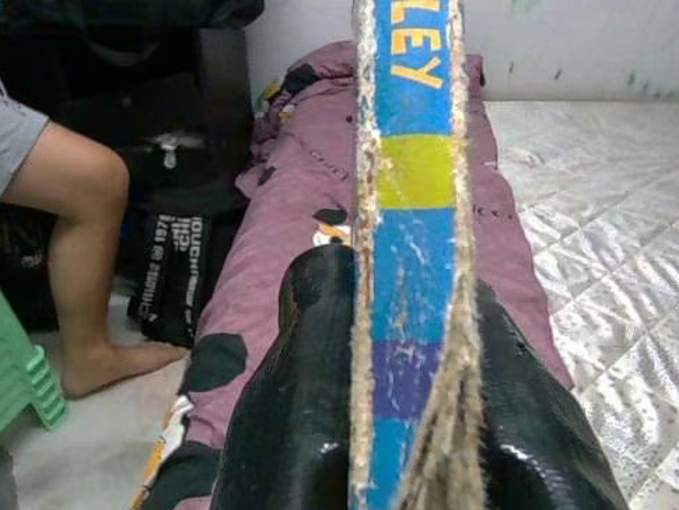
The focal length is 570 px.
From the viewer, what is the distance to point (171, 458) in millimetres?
502

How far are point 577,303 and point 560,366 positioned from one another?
5.99 inches

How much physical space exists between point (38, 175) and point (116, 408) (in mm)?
446

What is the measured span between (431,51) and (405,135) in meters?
0.013

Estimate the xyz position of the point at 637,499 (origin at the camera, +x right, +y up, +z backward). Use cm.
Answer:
(24.7, -20.3, -46.3)

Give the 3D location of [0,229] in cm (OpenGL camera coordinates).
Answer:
(-69.5, 5.4, -116.2)

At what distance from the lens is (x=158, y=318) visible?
116.6cm

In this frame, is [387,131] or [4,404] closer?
[387,131]

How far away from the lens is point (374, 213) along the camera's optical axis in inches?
2.54

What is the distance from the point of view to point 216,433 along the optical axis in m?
0.509

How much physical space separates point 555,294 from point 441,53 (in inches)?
27.32

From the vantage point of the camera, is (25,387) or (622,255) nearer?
(622,255)

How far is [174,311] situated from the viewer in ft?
3.815

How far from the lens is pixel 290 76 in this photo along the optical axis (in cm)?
133.9

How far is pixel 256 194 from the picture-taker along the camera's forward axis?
960 millimetres

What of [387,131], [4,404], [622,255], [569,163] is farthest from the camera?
[569,163]

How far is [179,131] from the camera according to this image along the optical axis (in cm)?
114.3

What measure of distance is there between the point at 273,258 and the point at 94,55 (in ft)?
1.940

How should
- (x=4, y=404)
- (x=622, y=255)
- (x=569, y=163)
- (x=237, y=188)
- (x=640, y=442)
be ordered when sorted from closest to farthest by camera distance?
(x=640, y=442)
(x=622, y=255)
(x=4, y=404)
(x=569, y=163)
(x=237, y=188)

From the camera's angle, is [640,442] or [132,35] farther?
[132,35]

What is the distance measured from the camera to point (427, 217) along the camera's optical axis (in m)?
0.063

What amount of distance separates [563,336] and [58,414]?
853 millimetres

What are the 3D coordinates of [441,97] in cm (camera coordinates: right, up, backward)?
(1.3, 1.9, -6.8)
